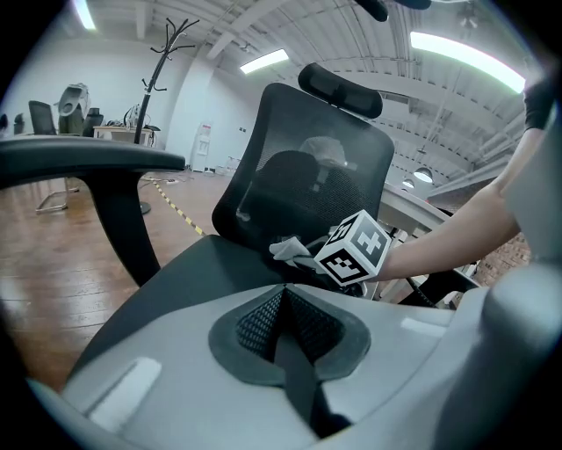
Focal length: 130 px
please estimate depth for the surface at (211, 125)
Answer:
~252.7 cm
what is the distance from camera to the surface at (223, 287) minus the distance to the surface at (336, 259)
Answer:
~3.4 cm
Depth reading at the surface at (226, 179)?
Answer:
~301.6 cm
How far is it from the surface at (226, 179) over to the surface at (336, 259)?
Answer:
~335.8 cm
The surface at (220, 189) or the surface at (159, 206), which one's closer?
Answer:
the surface at (159, 206)
